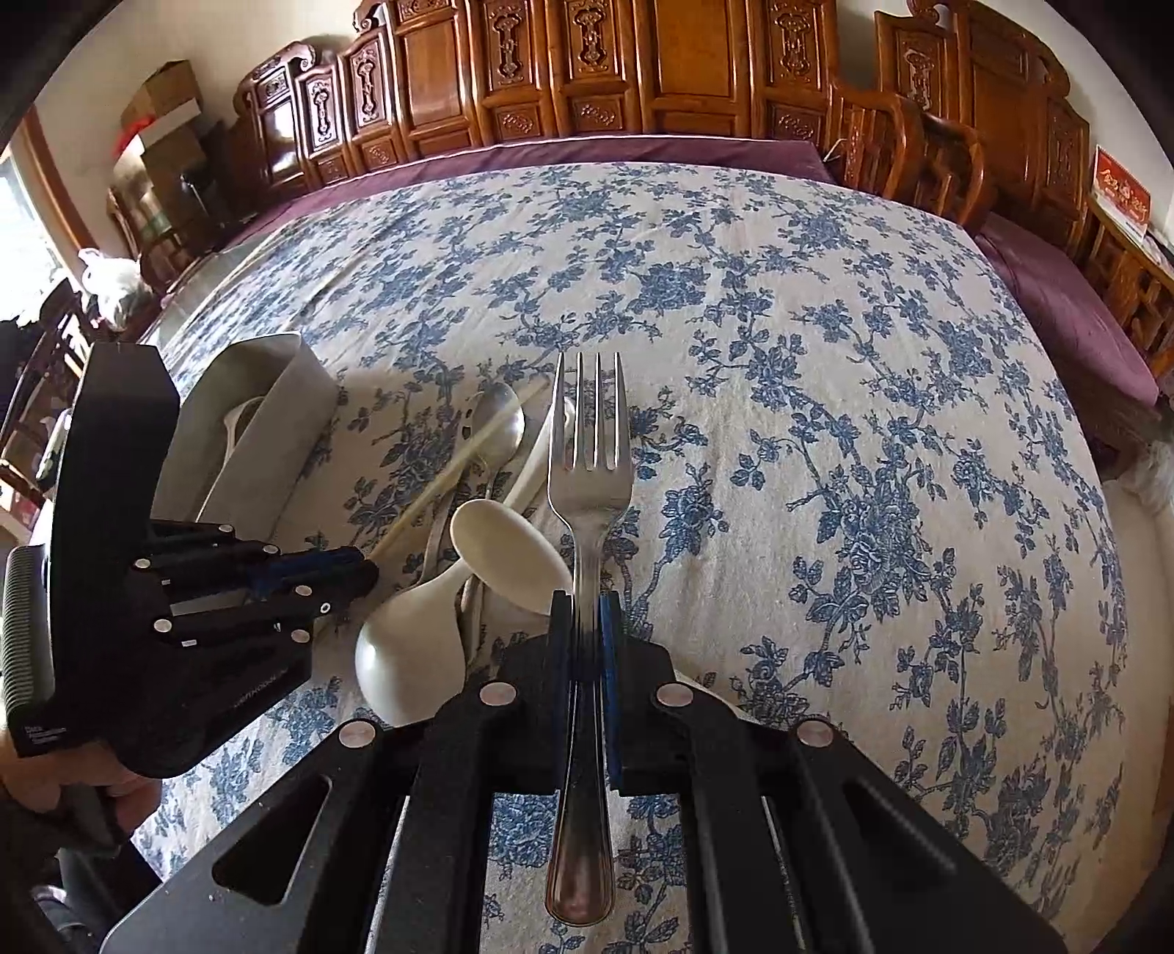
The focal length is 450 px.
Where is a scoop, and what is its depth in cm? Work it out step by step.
Pixel: (515, 561)
Endpoints: (482, 580), (535, 528)
Apparent size = √((535 - 482)² + (580 - 528)²) = 74 px
Physical size ≈ 3.1 cm
Depth = focal length × physical size / apparent size = 450 × 3.1 / 74 = 18.9 cm
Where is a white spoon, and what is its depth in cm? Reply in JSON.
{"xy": [409, 657], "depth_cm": 15.5}
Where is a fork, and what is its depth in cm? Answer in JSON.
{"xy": [588, 494], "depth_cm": 14.1}
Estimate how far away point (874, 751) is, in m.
0.13
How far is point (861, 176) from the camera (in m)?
0.53
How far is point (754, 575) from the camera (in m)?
0.18
